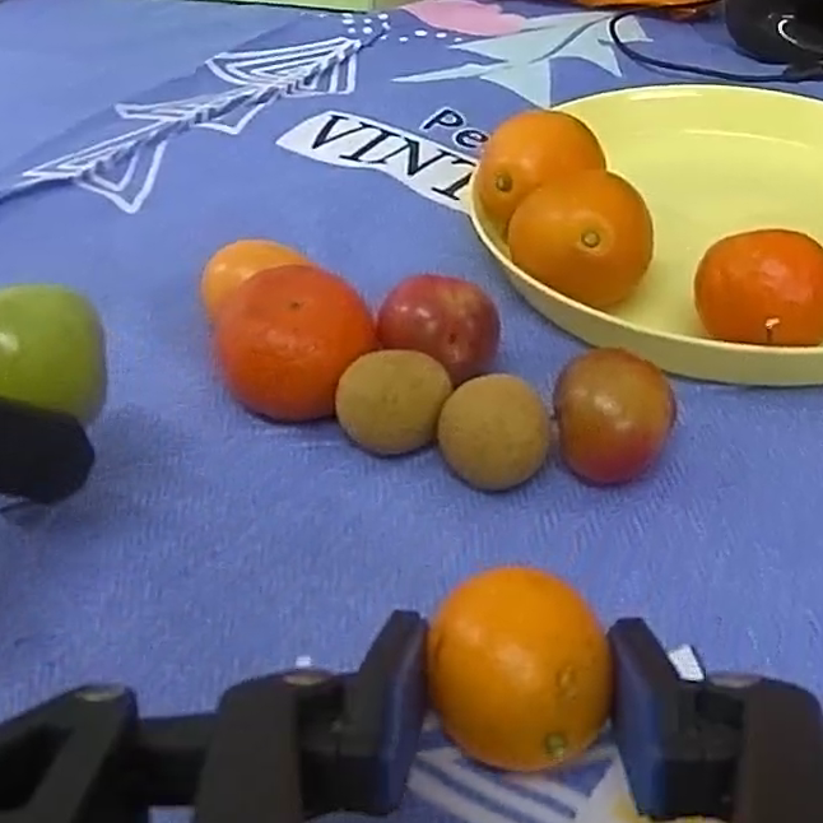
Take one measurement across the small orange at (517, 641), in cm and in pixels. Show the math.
True span ≈ 2.9 cm
Endpoints: (511, 567), (528, 772)
Span in the image = √((528 − 511)² + (772 − 567)²) = 206 px
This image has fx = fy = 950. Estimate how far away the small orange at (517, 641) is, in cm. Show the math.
Distance from the camera = focal length × true span ÷ span in the image = 950 × 2.9 ÷ 206 = 13.4 cm
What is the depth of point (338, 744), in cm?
9.3
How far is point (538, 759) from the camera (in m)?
0.13
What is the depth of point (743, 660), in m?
0.18
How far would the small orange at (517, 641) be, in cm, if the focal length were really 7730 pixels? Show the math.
Distance from the camera = focal length × true span ÷ span in the image = 7730 × 2.9 ÷ 206 = 108.8 cm
